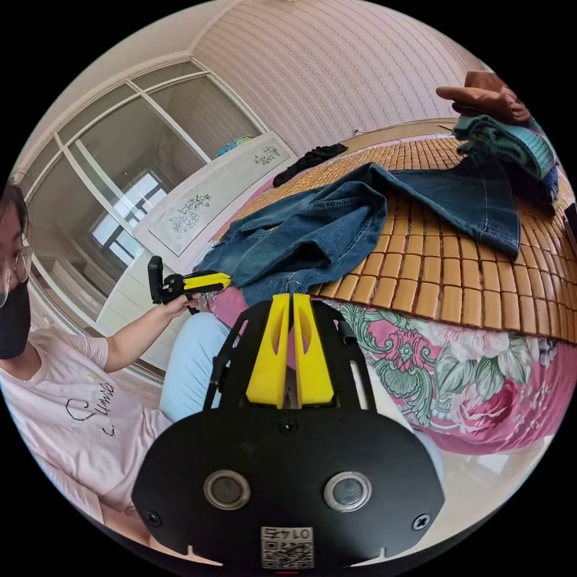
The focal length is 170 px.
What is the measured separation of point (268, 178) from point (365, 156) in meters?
1.295

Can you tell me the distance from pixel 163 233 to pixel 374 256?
4.717 feet

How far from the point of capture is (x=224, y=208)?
1.331 metres

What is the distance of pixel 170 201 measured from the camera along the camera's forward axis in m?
1.036

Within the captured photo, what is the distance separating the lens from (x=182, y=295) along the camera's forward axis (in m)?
0.412

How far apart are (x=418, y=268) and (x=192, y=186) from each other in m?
1.642

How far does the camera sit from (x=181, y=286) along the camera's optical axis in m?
0.397

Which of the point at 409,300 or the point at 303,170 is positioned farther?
the point at 303,170

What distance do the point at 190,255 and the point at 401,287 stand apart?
1.442 m

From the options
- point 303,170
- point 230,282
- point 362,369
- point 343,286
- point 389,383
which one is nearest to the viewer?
point 362,369

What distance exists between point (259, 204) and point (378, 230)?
0.968 meters

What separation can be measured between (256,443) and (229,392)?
25mm

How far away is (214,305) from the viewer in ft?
1.569

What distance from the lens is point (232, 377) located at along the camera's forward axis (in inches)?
2.52

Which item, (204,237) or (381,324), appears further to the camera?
(204,237)

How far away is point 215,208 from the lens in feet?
4.210

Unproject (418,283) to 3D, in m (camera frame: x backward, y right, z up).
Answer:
(-0.163, 0.149, 0.014)

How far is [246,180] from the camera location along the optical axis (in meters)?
1.406

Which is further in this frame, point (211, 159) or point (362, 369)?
point (211, 159)

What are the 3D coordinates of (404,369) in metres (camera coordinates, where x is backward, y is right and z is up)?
(-0.136, 0.113, -0.073)

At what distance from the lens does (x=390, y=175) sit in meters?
0.204

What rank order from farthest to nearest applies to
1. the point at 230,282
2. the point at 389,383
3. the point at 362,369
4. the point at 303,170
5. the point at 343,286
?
the point at 303,170 → the point at 230,282 → the point at 343,286 → the point at 389,383 → the point at 362,369

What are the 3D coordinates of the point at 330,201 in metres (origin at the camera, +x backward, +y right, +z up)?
(-0.278, 0.073, 0.172)
